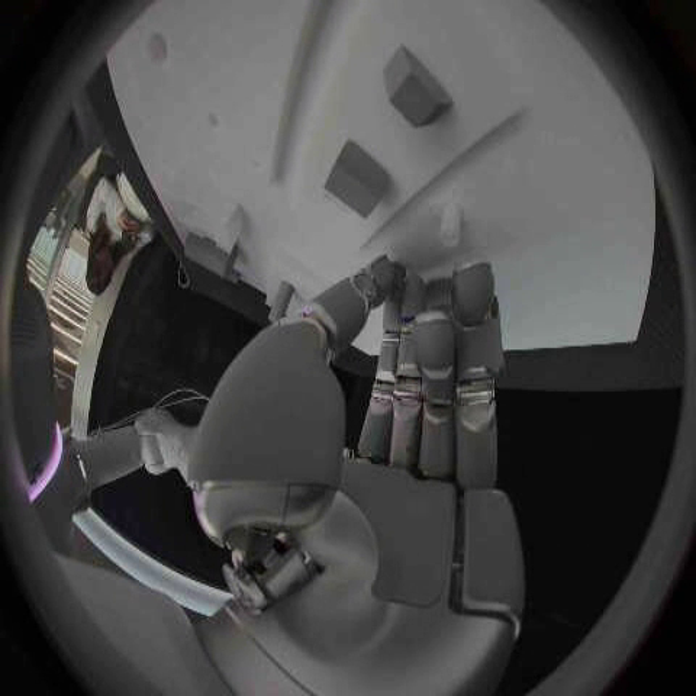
For this image, determine the depth of point x=313, y=219. In centimetres, please.
11.8
Point x=466, y=186 or point x=295, y=232: which one is farther away from the camera?
point x=295, y=232
What's the depth to point x=424, y=251 in centimetres?
11.2
Point x=315, y=235 — depth in centimetres?
13.2
